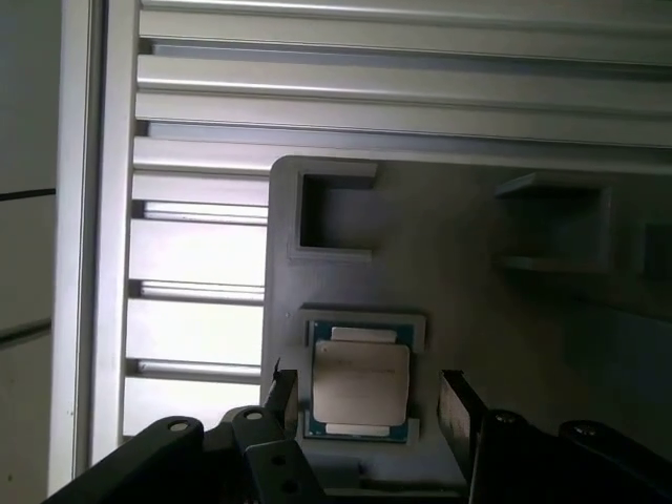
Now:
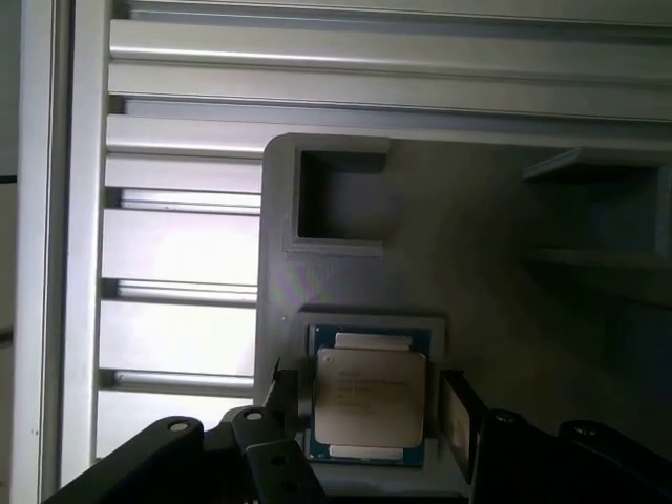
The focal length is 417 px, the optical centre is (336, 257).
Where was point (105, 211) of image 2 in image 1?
[132, 221]
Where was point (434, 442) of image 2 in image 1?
[416, 422]
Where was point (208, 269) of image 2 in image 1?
[221, 272]
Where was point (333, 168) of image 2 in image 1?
[330, 185]
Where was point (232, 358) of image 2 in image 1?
[242, 348]
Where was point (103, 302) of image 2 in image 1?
[130, 301]
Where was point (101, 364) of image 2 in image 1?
[127, 355]
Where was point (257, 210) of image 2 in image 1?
[264, 221]
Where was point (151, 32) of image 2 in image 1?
[173, 65]
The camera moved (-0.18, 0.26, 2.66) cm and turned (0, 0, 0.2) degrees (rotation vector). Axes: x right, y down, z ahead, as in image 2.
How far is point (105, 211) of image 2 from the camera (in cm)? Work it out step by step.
Same point in image 1: (132, 221)
Lens distortion: small
Without the rotation = (132, 221) rotated by (0, 0, -0.2) degrees = (132, 222)
Shift in x = 132 − 105 = 27 px
Pixels from centre = 132 − 336 = -204 px
Depth = (focal length × move right − pixels from centre × move ahead) / shift = (417 × (-0.18) − (-204) × 2.66) / 27 = (-75.06 − (-542.64)) / 27 = 467.58 / 27 = 17.3 cm
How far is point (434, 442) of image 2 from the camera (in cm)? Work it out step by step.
Same point in image 1: (416, 422)
Lens distortion: small
Without the rotation = (416, 422) rotated by (0, 0, -0.2) degrees = (417, 422)
Shift in y = 422 − 442 = -20 px
Pixels from centre = 422 − 257 = 165 px
Depth = (focal length × move down − pixels from centre × move ahead) / shift = (417 × 0.26 − 165 × 2.66) / (-20) = (108.42 − 438.9) / (-20) = -330.48 / (-20) = 16.5 cm
